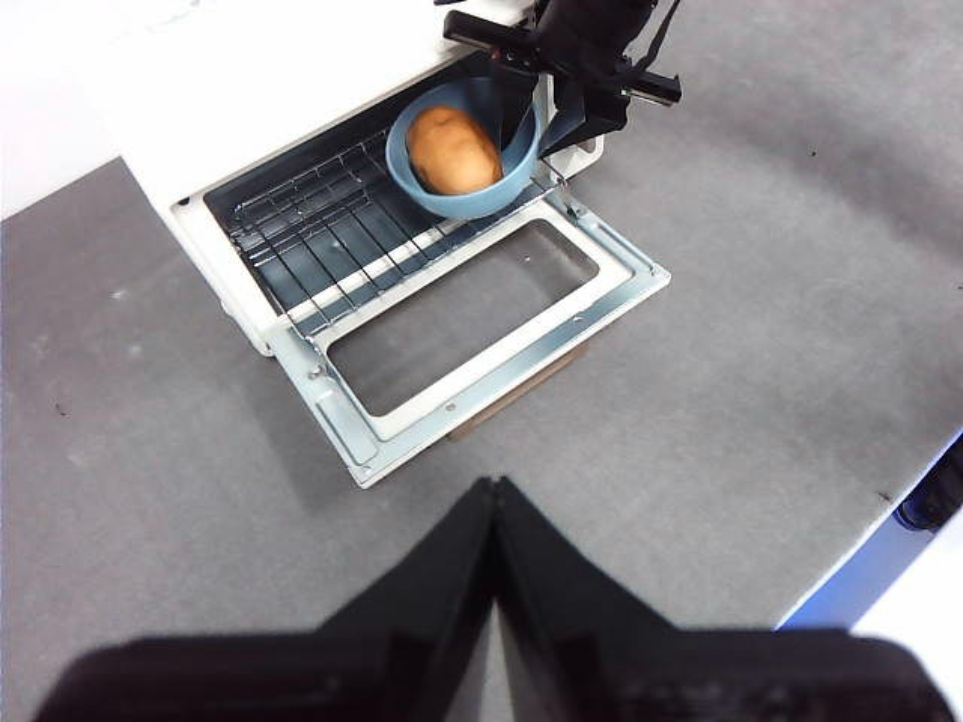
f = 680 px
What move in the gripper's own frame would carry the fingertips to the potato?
left: 0.031 m / up: 0.041 m / forward: 0.441 m
